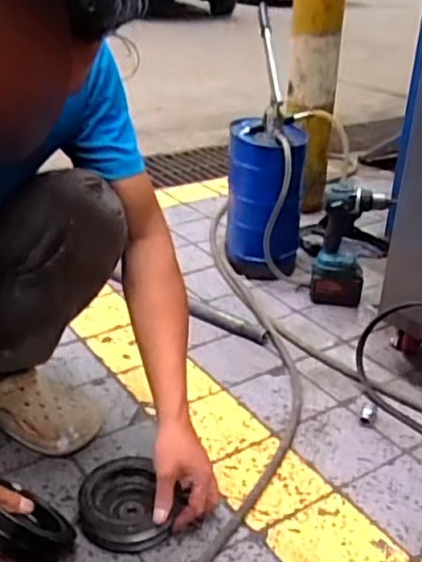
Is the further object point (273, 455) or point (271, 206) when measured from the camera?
point (271, 206)

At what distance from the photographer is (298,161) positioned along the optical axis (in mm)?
1449

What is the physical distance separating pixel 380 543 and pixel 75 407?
1.713ft

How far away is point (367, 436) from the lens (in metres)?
1.002

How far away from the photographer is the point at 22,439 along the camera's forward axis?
0.977 meters

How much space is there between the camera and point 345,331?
132.3 cm

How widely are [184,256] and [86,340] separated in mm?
472

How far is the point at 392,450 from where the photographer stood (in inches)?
38.17

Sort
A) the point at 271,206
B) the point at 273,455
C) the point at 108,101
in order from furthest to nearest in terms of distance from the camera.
the point at 271,206, the point at 273,455, the point at 108,101

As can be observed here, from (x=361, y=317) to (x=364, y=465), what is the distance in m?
0.514

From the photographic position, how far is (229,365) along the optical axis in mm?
1203

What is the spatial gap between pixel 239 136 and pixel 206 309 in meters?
0.448

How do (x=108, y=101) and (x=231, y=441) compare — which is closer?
(x=108, y=101)

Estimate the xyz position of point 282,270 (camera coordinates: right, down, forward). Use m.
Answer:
(0.181, -0.022, 1.541)

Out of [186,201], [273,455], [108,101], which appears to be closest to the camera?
[108,101]

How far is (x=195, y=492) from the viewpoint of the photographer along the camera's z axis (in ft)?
2.567

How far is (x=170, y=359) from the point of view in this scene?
832mm

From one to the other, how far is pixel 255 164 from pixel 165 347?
2.399 ft

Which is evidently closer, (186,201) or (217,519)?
(217,519)

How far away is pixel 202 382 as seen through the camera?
1155 mm

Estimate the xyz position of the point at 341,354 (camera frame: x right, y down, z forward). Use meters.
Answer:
(0.269, 0.153, 1.237)

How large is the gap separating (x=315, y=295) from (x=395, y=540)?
0.707 metres

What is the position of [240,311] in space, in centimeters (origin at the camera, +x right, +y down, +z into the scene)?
(6.8, 7.3, 138.3)
